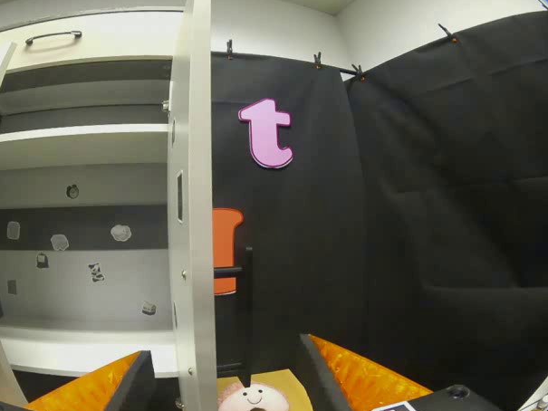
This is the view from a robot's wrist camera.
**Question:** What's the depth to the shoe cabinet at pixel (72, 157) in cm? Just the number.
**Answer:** 45.9

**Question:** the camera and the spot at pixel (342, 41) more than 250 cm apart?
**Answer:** nope

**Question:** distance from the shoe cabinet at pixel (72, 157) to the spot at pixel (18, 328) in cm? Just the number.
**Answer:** 44.9

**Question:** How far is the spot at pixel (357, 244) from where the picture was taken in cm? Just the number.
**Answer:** 96.5

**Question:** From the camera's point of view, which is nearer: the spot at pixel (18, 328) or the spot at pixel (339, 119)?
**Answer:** spot at pixel (18, 328)

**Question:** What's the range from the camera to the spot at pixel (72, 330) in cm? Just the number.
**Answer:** 45.8

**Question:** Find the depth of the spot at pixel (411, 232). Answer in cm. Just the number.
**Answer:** 88.2

